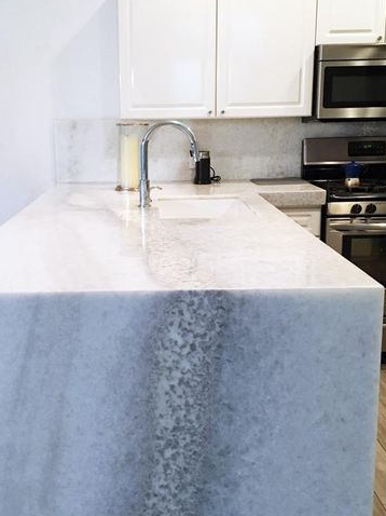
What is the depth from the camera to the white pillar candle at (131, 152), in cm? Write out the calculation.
Edge pixels: (132, 122), (124, 190)
Real size parallel to the image plane ~ 37.6 cm
Size in the image = sqrt((132 - 124)**2 + (190 - 122)**2) = 68 px
Focal length ~ 660 px
Depth = focal length * real size / size in the image = 660 * 37.6 / 68 = 364.9 cm
